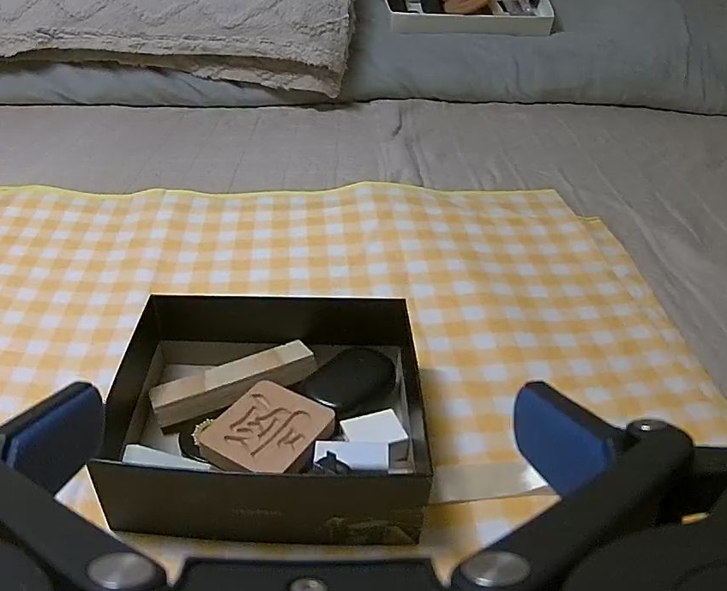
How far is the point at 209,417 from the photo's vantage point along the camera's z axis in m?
0.451

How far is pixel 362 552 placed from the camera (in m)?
0.368

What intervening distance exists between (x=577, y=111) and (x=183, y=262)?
2.576 feet

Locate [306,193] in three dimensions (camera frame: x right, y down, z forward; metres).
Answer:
(-0.069, -0.124, 0.768)

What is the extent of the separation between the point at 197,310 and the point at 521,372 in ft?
0.868

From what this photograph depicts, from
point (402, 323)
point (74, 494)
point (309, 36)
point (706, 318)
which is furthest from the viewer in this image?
point (309, 36)

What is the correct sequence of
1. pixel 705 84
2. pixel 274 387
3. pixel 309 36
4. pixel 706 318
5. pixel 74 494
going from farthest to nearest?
pixel 705 84 > pixel 309 36 > pixel 706 318 > pixel 274 387 > pixel 74 494

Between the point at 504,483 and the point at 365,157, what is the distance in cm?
57.6

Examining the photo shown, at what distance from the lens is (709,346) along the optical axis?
1.773 ft

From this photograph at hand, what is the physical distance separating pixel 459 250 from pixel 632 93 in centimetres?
67.6

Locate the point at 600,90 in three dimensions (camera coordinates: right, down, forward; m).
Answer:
(0.449, -0.371, 1.092)

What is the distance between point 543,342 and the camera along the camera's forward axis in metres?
0.550

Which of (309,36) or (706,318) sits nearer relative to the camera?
(706,318)

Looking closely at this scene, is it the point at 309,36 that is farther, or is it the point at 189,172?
the point at 309,36

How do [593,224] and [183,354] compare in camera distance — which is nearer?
[183,354]

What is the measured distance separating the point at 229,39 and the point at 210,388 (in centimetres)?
71.2

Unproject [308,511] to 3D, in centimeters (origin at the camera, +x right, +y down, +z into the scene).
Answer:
(-3.0, 12.4, 35.0)

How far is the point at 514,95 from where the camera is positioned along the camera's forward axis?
109.1cm

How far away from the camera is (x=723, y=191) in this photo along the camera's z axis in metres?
0.818

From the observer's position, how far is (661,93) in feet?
3.568

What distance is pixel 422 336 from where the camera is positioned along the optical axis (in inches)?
21.77

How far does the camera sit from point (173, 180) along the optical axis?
0.802 metres

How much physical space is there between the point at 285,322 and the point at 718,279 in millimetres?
482
